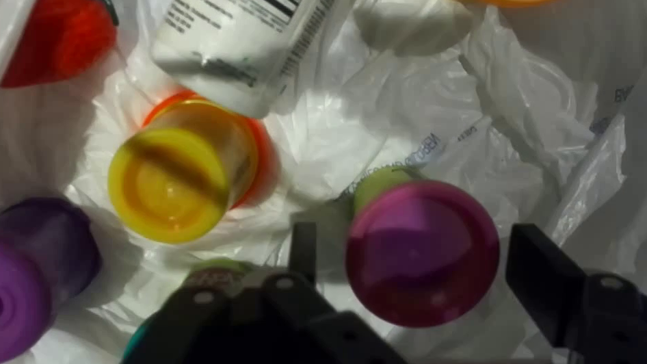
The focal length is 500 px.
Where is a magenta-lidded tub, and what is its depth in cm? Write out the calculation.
Location: (423, 251)
Edges: (359, 300), (483, 207)
Size in pixels = √((483 - 359)² + (300 - 207)²) = 155 px
True size ≈ 5.1 cm
Depth = focal length · true size / size in pixels = 500 · 5.1 / 155 = 16.5 cm
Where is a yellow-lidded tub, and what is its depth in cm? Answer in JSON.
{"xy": [169, 185], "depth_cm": 15.5}
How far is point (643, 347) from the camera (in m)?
0.091
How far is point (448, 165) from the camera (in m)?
0.208
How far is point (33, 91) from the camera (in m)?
0.196
